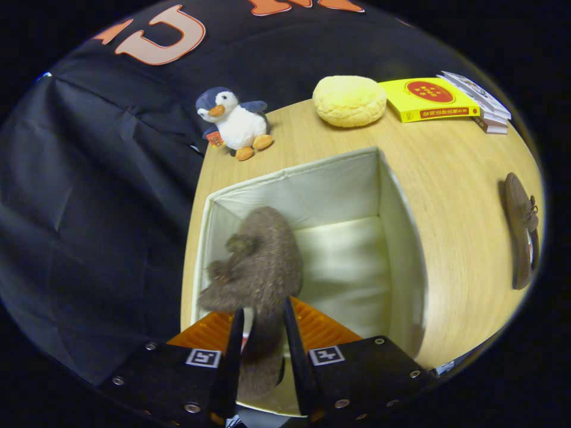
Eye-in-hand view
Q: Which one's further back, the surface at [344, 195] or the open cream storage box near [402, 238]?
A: The surface at [344, 195].
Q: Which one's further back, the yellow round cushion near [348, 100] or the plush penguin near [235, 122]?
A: The plush penguin.
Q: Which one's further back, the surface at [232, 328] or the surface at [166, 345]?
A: The surface at [232, 328].
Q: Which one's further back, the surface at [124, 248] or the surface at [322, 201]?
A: The surface at [124, 248].
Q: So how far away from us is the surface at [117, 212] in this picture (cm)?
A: 52.3 cm.
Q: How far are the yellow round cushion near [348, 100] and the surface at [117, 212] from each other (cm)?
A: 80.7 cm.
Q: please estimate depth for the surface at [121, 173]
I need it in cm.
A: 56.3 cm.
